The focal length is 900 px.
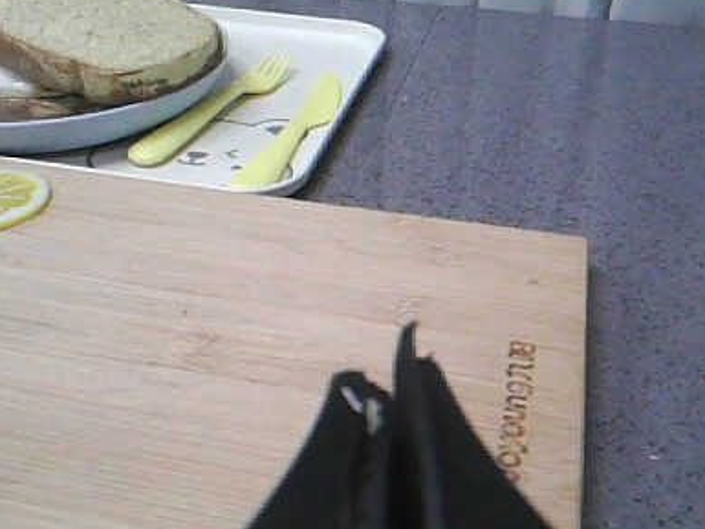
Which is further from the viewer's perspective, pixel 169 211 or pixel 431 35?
pixel 431 35

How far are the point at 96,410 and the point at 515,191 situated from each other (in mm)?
258

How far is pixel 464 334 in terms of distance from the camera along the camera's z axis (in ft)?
1.175

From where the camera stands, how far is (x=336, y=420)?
9.8cm

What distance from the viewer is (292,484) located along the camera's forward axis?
0.087 meters

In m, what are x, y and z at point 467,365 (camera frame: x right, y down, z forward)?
(0.043, 0.038, 0.343)

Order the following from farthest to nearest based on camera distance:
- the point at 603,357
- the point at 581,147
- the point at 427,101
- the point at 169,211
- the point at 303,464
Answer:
the point at 427,101 → the point at 581,147 → the point at 169,211 → the point at 603,357 → the point at 303,464

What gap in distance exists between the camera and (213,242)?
16.14 inches

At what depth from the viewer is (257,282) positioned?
0.385m

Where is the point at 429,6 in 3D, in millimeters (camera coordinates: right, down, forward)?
(64, -216, 738)

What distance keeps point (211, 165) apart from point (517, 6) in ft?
1.134

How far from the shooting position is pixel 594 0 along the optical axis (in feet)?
2.310

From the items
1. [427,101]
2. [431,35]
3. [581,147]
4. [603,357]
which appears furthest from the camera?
[431,35]

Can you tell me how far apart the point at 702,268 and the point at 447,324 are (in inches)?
5.69

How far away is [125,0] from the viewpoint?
53.8cm

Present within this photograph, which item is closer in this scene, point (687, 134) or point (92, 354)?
point (92, 354)

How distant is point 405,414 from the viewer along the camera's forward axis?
0.327 ft

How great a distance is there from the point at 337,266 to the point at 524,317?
0.084m

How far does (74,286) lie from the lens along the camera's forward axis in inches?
15.02

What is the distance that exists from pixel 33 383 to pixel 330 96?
29.3 cm

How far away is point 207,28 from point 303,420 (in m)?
0.288

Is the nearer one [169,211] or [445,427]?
[445,427]

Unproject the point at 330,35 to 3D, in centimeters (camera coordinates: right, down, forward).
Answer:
(-1.7, -17.1, 66.2)
